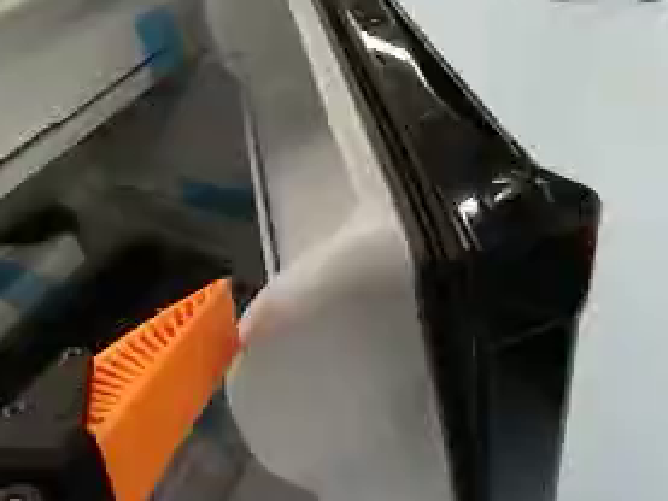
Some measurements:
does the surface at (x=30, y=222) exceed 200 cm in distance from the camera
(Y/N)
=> N.
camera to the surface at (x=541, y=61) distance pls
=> 166.1 cm.
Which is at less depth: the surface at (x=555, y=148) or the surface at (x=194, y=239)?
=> The surface at (x=194, y=239).
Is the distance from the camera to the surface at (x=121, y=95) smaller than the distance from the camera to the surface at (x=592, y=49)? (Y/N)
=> Y.
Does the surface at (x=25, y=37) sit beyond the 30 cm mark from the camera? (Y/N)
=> Y.
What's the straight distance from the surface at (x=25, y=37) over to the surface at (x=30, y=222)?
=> 38.2 cm.
